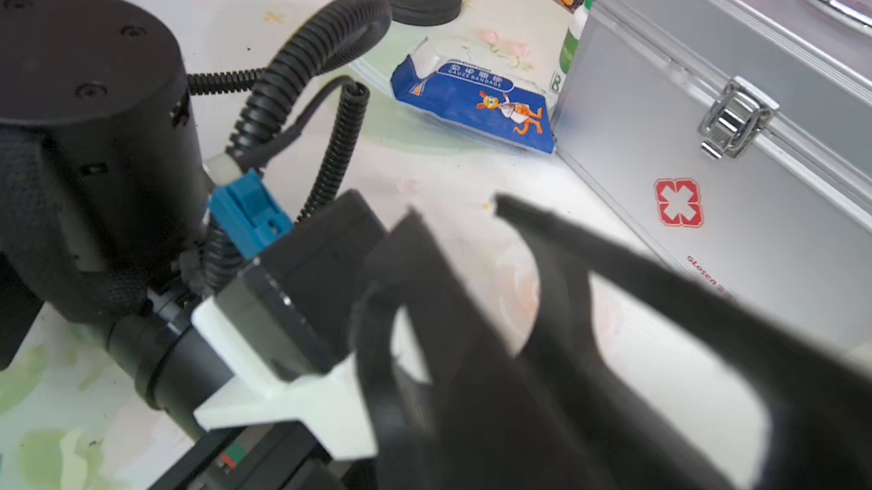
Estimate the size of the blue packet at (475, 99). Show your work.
True span ≈ 13.4 cm
Opposite edges: (397, 68), (551, 129)
Span in pixels = √((551 − 397)² + (129 − 68)²) = 166 px
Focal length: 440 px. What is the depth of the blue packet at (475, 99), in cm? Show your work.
Distance = focal length × true span ÷ span in pixels = 440 × 13.4 ÷ 166 = 35.5 cm
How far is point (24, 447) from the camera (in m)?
0.195
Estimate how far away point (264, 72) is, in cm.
11.6
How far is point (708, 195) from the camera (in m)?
0.287
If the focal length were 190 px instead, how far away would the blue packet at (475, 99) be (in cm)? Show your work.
Distance = focal length × true span ÷ span in pixels = 190 × 13.4 ÷ 166 = 15.3 cm
